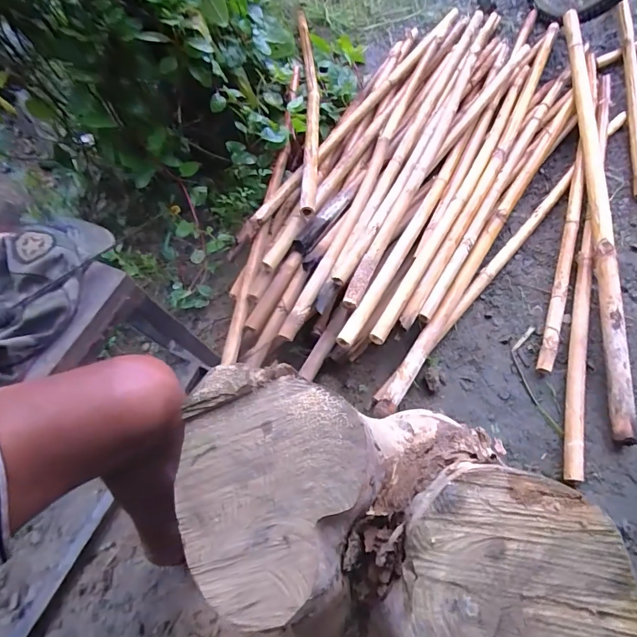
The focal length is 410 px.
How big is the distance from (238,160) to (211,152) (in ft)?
0.38

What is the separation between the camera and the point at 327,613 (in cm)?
42.8

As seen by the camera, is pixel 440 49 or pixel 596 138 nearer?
pixel 596 138

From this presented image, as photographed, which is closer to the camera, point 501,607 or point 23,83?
point 501,607

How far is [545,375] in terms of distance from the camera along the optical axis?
79.3 cm

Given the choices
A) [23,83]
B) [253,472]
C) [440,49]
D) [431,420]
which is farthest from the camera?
[440,49]

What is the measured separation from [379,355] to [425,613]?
58.1cm

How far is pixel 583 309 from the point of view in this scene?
0.80 meters

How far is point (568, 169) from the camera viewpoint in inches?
39.37

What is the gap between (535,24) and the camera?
49.89 inches

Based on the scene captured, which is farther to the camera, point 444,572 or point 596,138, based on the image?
point 596,138

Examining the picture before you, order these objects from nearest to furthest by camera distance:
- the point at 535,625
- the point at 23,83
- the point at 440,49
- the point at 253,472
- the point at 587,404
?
the point at 535,625
the point at 253,472
the point at 587,404
the point at 23,83
the point at 440,49

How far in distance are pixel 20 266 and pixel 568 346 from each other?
3.009 feet

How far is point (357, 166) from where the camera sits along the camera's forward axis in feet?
3.25

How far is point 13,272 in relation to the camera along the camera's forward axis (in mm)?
556

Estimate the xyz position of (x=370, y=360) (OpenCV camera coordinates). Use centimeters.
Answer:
(11.8, 8.8, 89.0)

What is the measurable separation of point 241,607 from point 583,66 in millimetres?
1447

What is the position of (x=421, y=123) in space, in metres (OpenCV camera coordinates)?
(0.270, -0.507, 1.022)

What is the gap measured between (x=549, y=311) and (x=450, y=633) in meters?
0.69

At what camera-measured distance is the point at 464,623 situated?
32.3 cm

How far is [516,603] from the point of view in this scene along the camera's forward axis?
0.32 metres

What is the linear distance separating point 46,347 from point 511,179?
98.2 centimetres

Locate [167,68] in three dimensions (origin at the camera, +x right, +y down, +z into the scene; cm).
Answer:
(-30.6, -52.2, 87.0)
